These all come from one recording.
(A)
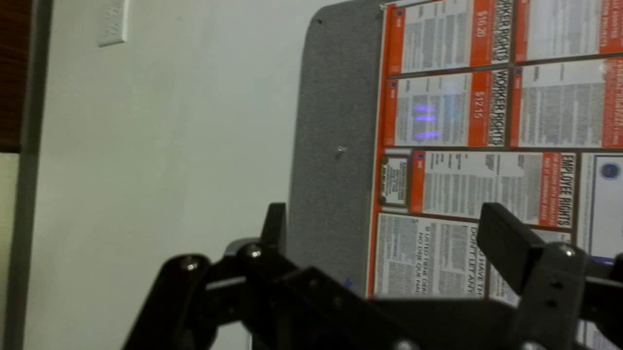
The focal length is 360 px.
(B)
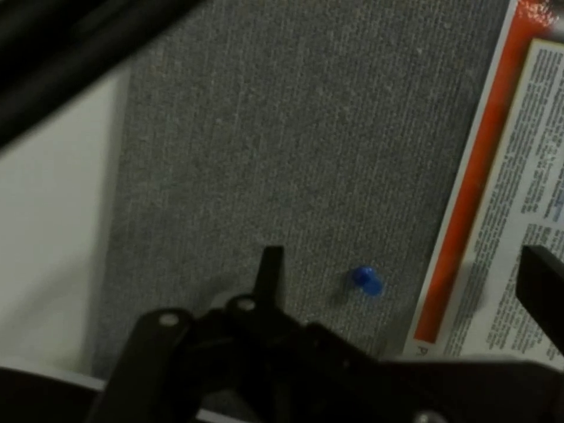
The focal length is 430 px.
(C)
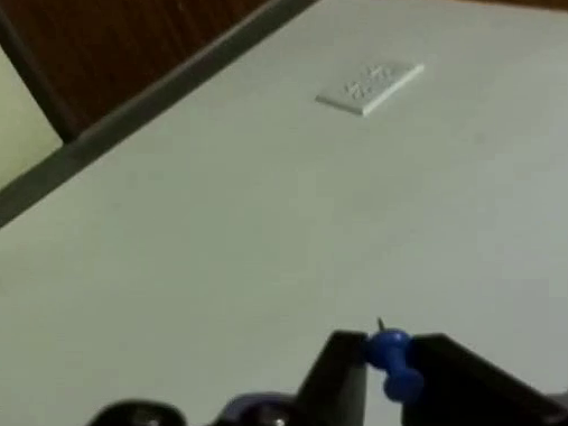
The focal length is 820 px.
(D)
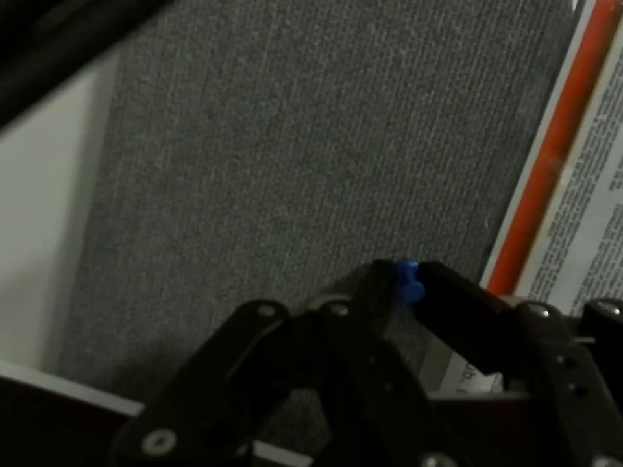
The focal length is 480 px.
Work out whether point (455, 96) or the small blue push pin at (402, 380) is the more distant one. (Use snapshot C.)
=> Point (455, 96)
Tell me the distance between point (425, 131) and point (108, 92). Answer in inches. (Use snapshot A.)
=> ~31.4 inches
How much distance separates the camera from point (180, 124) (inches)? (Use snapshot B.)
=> ~7.3 inches
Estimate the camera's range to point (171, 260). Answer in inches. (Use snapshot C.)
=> ~41.3 inches
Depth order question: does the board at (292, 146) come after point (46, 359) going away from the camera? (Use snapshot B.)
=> No
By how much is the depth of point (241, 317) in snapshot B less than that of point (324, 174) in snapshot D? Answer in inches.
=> 2.1 inches
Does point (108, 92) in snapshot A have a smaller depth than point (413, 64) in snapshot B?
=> No
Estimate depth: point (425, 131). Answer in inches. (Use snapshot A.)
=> ~18.7 inches
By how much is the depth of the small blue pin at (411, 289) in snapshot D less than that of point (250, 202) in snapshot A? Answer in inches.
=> 19.1 inches
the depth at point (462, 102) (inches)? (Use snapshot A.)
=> ~17.8 inches
